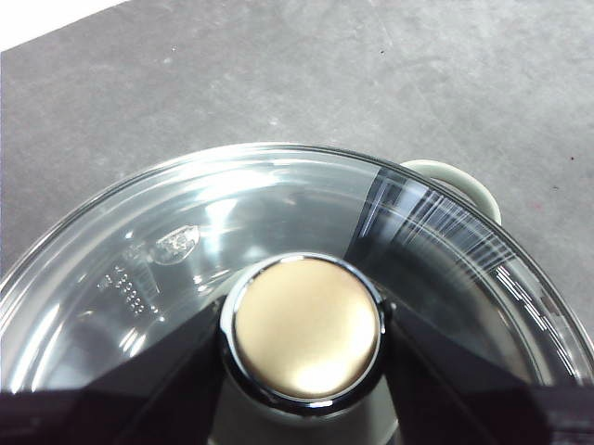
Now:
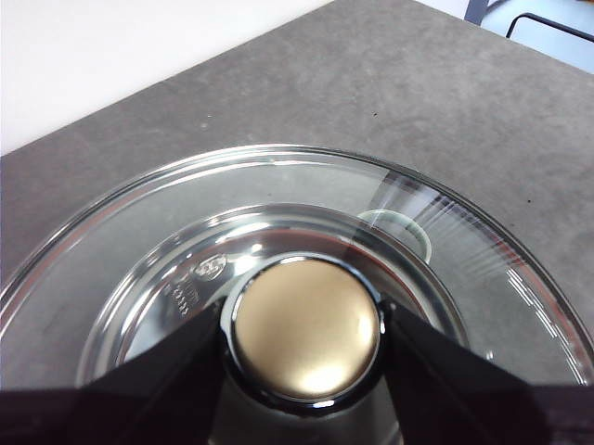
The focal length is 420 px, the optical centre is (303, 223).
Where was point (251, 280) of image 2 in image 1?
moved
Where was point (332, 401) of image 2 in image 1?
moved
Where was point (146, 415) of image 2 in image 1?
on the gripper
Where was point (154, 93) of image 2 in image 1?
[103, 20]
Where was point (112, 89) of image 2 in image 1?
[47, 13]
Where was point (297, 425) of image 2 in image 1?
moved
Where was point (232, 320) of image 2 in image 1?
moved
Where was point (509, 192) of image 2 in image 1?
[548, 148]
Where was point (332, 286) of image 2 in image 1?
moved
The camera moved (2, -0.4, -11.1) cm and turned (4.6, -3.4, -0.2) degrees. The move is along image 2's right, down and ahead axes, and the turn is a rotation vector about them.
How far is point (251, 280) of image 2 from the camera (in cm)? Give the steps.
Same point in image 1: it moved, so can't triangulate
Estimated depth ≈ 11.6 cm
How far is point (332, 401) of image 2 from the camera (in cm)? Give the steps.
Same point in image 1: it moved, so can't triangulate
Estimated depth ≈ 9.9 cm
